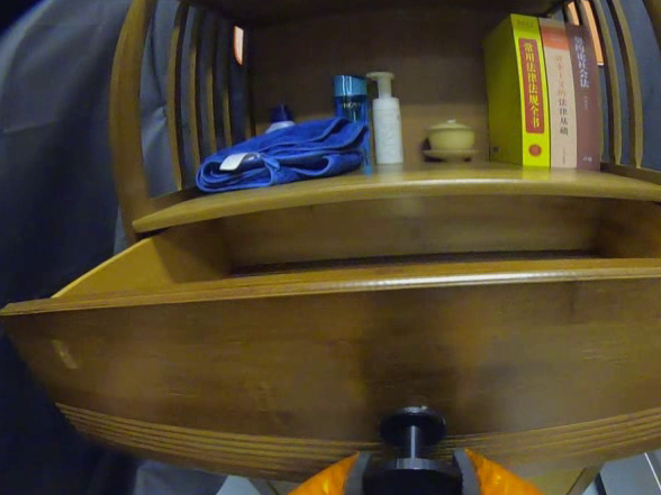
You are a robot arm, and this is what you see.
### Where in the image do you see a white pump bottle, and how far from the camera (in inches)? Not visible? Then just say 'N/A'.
(386, 120), 22.5 in

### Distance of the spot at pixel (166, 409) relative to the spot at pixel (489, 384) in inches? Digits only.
6.0

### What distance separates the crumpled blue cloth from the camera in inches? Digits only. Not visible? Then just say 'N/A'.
15.8

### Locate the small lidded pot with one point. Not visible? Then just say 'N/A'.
(450, 137)

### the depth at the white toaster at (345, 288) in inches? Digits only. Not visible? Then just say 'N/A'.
N/A

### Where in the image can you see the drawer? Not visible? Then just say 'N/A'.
(414, 345)

